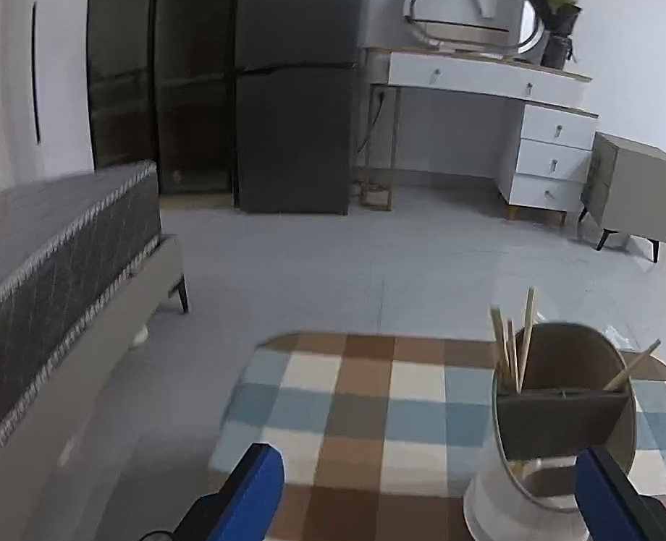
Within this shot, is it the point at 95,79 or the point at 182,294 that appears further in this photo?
the point at 95,79

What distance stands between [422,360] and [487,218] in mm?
1567

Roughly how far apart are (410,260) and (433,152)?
0.947m

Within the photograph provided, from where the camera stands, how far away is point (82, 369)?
0.759 meters

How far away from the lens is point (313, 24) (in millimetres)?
1532

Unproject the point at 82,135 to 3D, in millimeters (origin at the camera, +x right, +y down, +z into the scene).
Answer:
(-1295, -715, 1944)

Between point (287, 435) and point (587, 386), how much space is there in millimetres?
291

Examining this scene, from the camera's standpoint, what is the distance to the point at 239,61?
1624 mm

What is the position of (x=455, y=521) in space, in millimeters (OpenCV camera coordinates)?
(100, 216, 332)

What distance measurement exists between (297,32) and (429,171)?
1087 mm

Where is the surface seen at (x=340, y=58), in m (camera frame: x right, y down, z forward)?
(-0.006, -0.815, 1.589)

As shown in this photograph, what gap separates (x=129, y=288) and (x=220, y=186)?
1.155 metres

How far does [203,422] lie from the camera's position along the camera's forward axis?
0.900 metres

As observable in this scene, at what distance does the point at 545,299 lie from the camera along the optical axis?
52.23 inches

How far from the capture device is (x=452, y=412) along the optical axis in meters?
0.452

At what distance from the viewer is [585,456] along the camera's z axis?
92mm

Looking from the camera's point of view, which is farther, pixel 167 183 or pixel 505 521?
pixel 167 183

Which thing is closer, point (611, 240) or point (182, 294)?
point (182, 294)

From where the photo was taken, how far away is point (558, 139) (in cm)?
167.7

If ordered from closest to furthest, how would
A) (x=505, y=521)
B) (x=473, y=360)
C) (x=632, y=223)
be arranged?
(x=505, y=521)
(x=473, y=360)
(x=632, y=223)

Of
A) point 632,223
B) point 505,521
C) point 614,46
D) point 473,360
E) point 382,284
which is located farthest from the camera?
point 614,46

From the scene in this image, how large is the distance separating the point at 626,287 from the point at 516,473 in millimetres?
1494

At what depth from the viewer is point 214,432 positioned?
0.877 m
